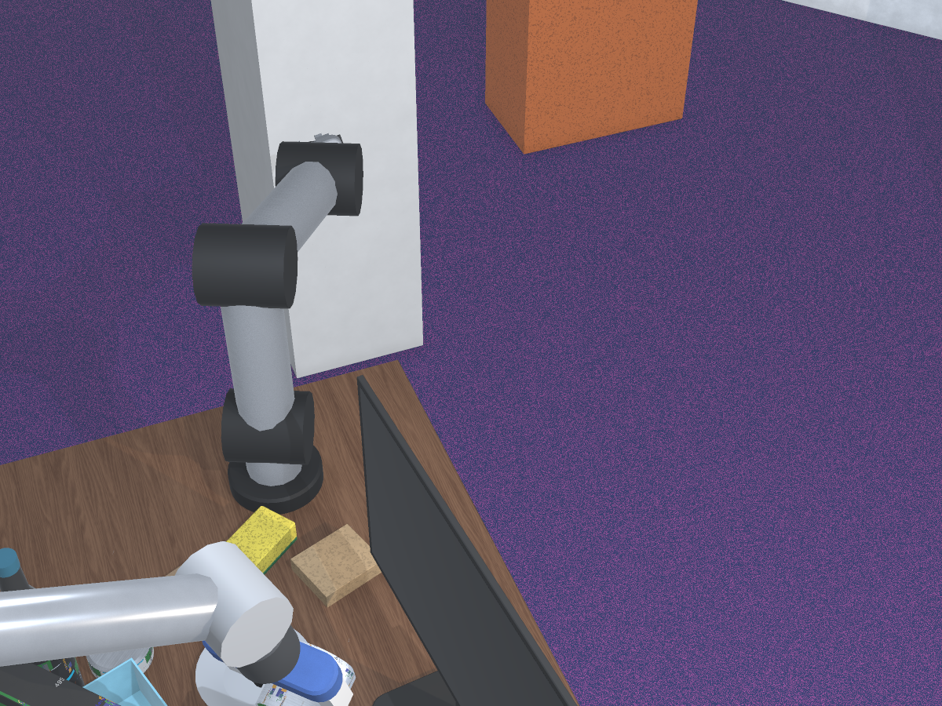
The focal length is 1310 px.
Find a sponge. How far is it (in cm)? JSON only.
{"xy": [264, 537], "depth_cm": 186.4}
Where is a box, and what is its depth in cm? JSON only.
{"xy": [336, 565], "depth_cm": 184.4}
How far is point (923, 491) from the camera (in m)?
2.866
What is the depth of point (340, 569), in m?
1.838
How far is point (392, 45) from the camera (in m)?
2.629
